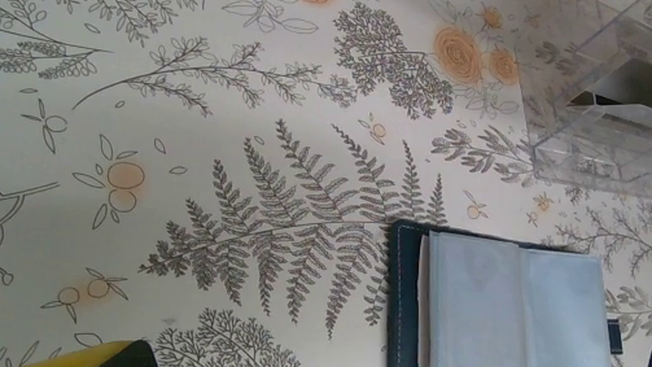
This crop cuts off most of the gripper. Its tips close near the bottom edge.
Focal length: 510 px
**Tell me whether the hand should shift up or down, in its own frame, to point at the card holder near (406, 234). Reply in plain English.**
For pointing at the card holder near (406, 234), the required vertical shift in the gripper's frame is down.

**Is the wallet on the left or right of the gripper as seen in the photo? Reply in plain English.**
To bring the tool in line with the wallet, nudge it right.

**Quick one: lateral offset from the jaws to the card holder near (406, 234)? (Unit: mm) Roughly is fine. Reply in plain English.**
The left-right offset of the card holder near (406, 234) with respect to the end effector is 5 mm right.

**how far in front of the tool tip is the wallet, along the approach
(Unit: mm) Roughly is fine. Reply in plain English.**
In the gripper's forward direction, the gap from the tips to the wallet measures 130 mm.

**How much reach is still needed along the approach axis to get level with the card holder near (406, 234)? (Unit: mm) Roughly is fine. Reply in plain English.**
The approach depth from the fingertips to the card holder near (406, 234) is about 148 mm.

